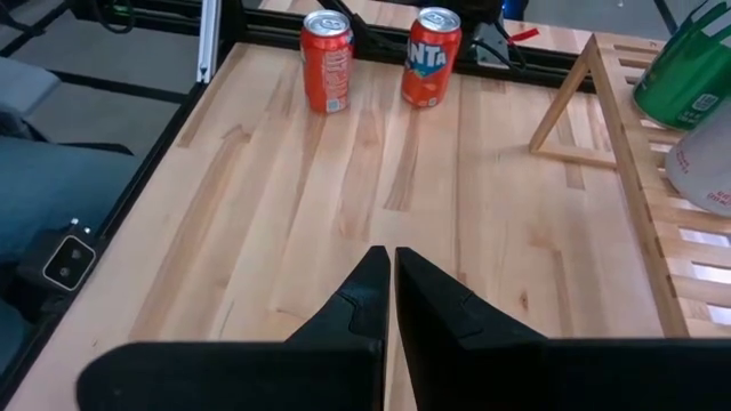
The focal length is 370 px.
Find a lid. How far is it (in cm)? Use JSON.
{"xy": [326, 22], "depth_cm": 44.3}
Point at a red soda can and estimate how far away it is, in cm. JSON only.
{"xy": [432, 47], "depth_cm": 45.9}
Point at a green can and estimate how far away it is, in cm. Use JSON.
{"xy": [683, 86], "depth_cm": 26.9}
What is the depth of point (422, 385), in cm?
7.9
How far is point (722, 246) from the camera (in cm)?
24.3
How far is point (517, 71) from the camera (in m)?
0.580
